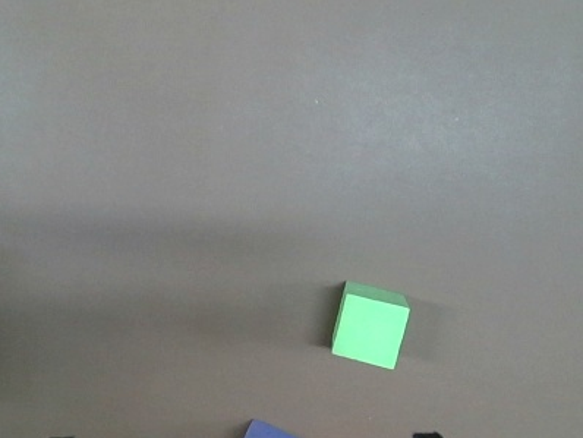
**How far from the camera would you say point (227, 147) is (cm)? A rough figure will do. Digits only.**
56

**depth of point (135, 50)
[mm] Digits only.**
557

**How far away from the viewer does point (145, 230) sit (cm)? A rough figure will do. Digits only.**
57

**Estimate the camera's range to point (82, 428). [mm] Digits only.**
599

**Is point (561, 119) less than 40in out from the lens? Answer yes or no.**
yes

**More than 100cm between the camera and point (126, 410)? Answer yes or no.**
no

